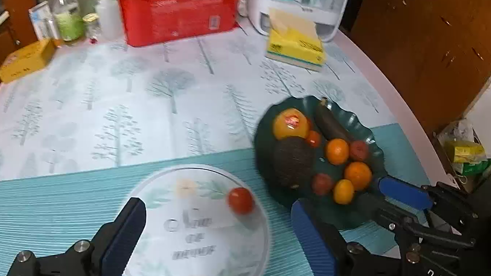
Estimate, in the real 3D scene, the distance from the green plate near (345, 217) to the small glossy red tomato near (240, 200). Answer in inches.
6.1 inches
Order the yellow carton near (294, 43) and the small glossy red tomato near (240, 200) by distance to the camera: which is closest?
the small glossy red tomato
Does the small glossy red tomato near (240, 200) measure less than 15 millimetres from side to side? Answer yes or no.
no
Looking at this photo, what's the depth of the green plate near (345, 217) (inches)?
10.4 inches
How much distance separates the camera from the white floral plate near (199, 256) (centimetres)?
25.0 centimetres
